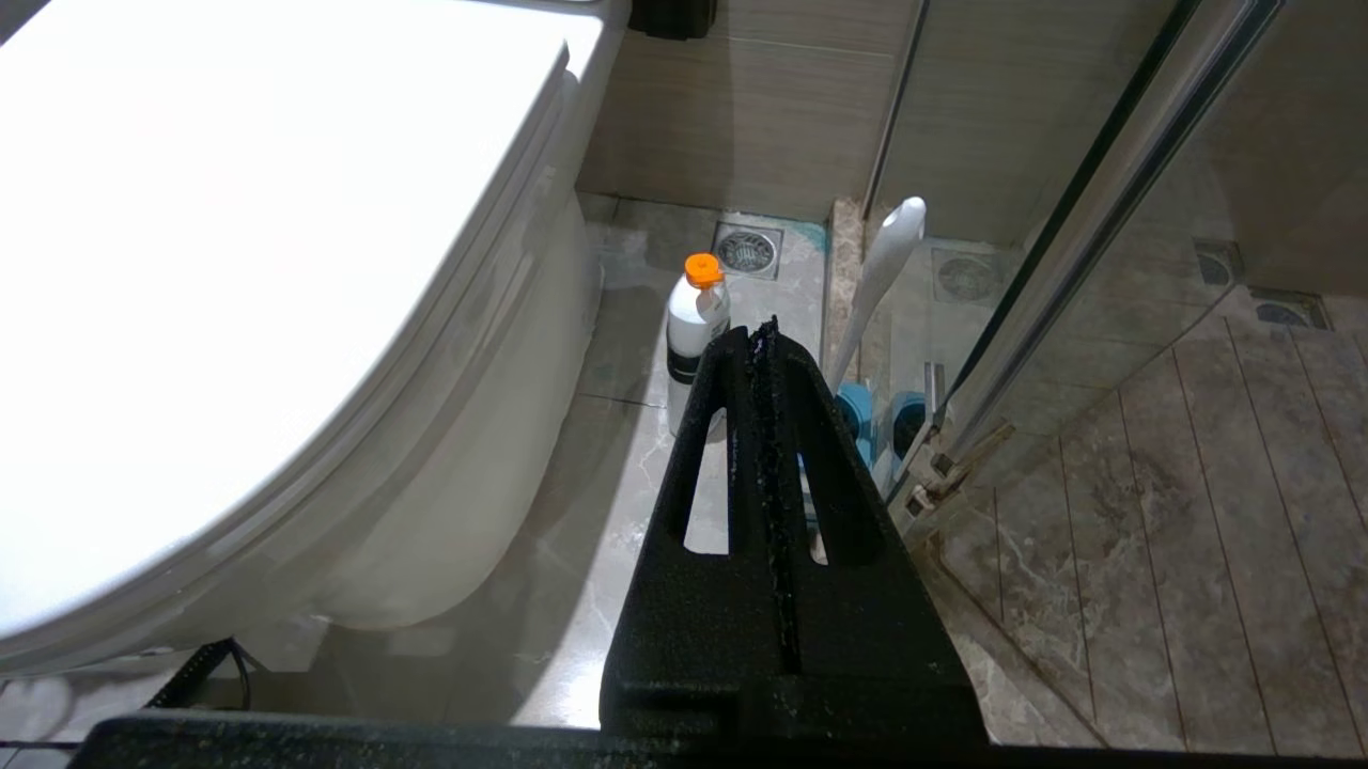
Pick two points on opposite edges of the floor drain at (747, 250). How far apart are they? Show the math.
Actual span ~ 8.9 cm
Endpoints: (714, 246), (776, 255)
Apparent span = sqrt((776 - 714)**2 + (255 - 246)**2) = 63 px
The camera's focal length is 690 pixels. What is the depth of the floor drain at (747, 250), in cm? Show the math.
Depth = focal length * actual span / apparent span = 690 * 8.9 / 63 = 97.5 cm
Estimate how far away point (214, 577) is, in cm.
32.7
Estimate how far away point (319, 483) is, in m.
0.350
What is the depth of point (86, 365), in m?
0.351
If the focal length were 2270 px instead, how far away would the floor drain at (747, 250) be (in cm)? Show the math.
Depth = focal length * actual span / apparent span = 2270 * 8.9 / 63 = 320.7 cm
